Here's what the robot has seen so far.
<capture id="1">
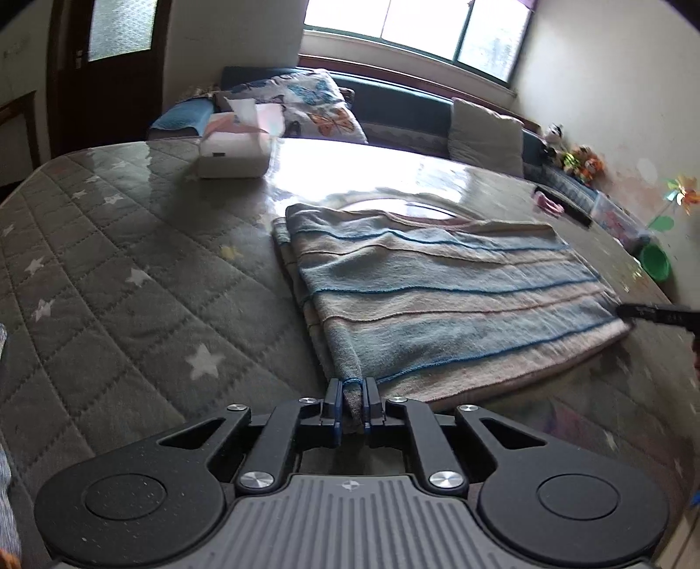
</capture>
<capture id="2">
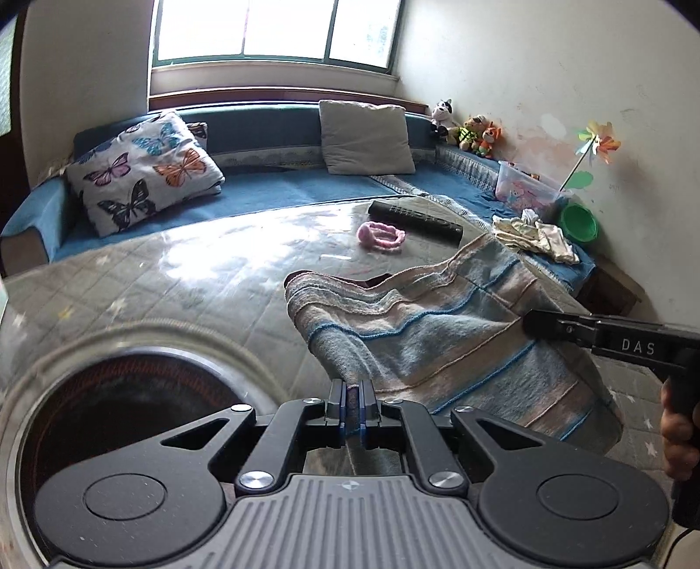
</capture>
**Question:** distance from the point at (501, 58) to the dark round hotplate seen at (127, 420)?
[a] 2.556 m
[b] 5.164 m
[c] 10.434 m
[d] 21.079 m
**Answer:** [a] 2.556 m

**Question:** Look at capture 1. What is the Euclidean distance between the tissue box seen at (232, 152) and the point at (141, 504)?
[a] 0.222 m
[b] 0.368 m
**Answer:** [b] 0.368 m

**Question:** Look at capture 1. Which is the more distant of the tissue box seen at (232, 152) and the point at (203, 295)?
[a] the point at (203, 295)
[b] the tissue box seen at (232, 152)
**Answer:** [b] the tissue box seen at (232, 152)

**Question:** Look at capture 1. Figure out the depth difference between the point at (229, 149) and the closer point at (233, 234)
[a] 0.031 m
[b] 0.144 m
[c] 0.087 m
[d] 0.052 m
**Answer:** [d] 0.052 m

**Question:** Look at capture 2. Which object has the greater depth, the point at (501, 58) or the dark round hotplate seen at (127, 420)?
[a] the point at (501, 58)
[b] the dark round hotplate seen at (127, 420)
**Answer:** [a] the point at (501, 58)

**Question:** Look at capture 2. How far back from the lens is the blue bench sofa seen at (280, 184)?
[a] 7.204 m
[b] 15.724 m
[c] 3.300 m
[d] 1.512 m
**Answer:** [d] 1.512 m

